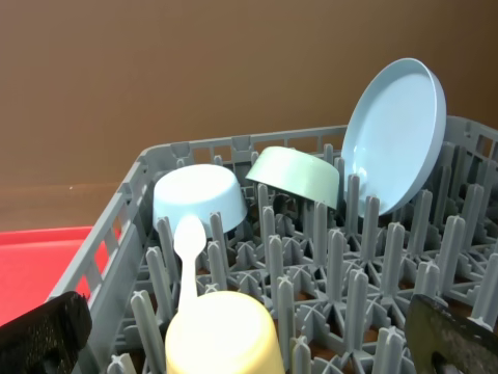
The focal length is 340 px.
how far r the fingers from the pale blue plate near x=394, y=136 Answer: 37.4 centimetres
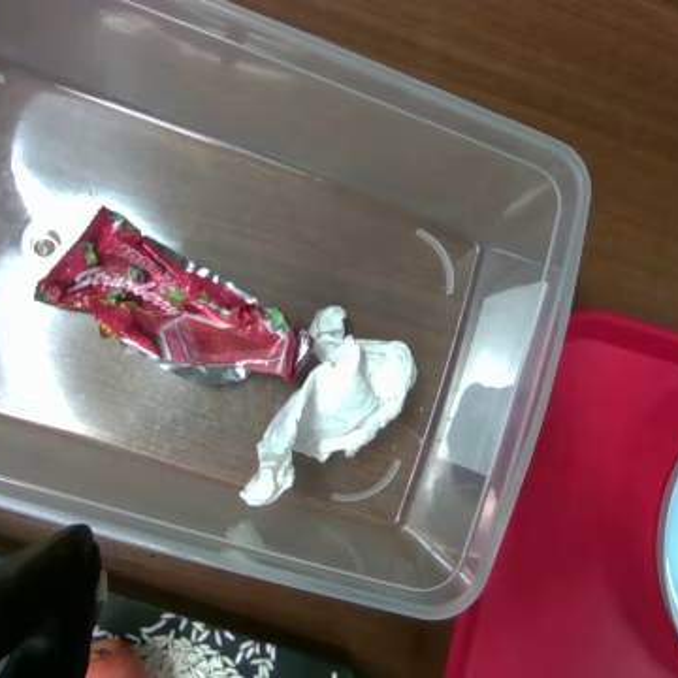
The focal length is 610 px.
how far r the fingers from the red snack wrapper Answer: 21.9 centimetres
